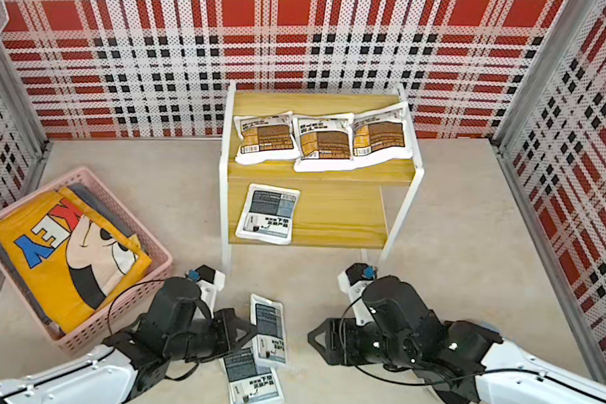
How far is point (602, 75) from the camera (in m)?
0.94
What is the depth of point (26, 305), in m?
0.87
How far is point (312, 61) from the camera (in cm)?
112.9
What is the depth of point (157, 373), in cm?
65.2
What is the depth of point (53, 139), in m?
1.27
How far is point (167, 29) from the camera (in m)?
1.05
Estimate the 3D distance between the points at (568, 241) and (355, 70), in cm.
58.6
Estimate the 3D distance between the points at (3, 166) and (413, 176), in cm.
90.8
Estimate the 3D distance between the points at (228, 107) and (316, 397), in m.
0.51
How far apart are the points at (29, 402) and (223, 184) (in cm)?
37.5
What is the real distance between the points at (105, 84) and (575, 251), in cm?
109.8
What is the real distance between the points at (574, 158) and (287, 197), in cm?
62.2
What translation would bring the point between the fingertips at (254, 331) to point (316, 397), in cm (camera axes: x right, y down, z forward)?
10.4, 10.8, -1.5
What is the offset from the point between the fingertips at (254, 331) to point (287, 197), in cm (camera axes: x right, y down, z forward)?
6.2, -22.8, 6.2
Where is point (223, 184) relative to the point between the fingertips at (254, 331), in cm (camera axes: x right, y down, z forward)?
-4.6, -25.0, -11.2
